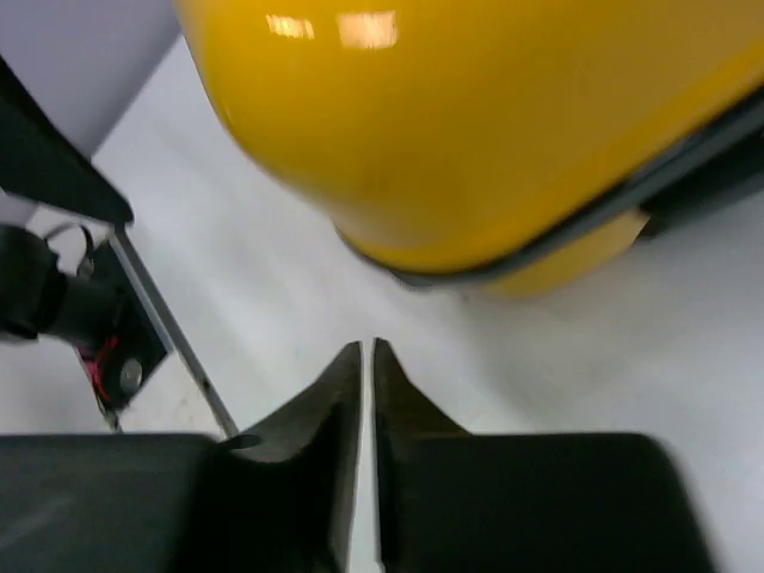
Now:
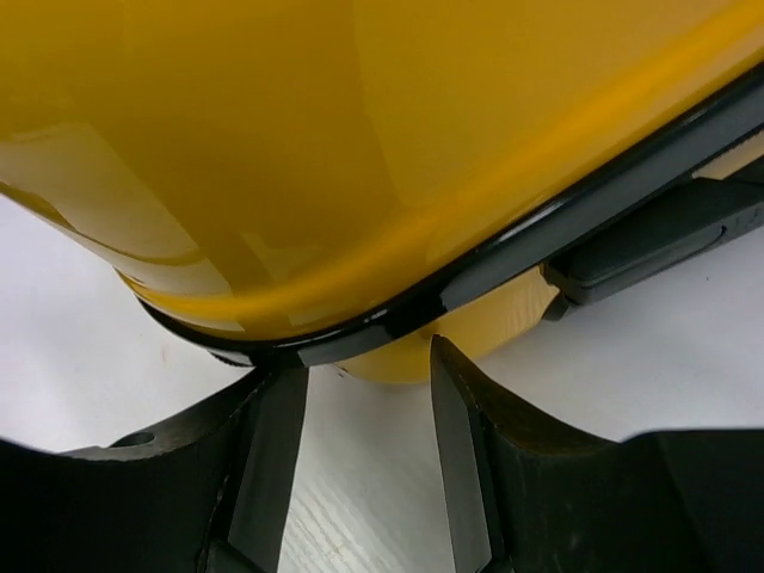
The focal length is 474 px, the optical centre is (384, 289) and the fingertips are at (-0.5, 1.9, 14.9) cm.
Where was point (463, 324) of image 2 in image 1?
[569, 255]
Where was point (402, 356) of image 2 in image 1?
[522, 281]
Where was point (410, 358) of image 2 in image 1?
[528, 281]
